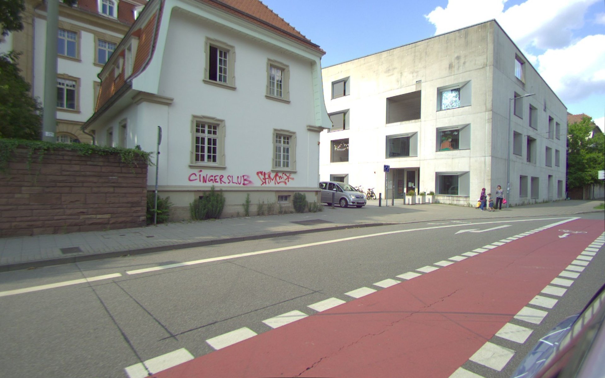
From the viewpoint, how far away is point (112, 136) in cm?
1475

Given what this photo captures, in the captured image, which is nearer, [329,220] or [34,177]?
[34,177]

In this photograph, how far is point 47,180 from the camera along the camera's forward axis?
27.7 feet

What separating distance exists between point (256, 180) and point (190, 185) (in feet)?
9.99

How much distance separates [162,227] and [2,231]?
378cm

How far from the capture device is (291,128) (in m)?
15.3

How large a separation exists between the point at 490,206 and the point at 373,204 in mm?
8757

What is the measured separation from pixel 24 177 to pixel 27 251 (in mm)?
2565

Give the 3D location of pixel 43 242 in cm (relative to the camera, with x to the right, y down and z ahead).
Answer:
(-615, 132, 754)

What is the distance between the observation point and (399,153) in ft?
105

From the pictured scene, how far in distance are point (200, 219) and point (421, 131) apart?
23.2m

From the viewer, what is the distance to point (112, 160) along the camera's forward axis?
9421 millimetres

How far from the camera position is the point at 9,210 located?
314 inches

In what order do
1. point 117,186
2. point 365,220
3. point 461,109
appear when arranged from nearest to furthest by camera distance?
point 117,186 → point 365,220 → point 461,109

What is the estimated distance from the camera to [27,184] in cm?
817

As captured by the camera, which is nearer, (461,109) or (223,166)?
(223,166)

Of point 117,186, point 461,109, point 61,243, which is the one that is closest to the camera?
point 61,243

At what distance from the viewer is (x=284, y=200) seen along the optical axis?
15127mm

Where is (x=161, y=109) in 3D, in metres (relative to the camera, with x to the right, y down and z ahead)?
(-4.92, -2.63, 11.22)

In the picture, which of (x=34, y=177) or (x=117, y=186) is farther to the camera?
(x=117, y=186)

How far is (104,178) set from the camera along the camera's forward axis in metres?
9.30

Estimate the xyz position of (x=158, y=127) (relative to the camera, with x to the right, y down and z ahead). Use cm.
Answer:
(-467, -186, 1048)

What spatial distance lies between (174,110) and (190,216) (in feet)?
12.6
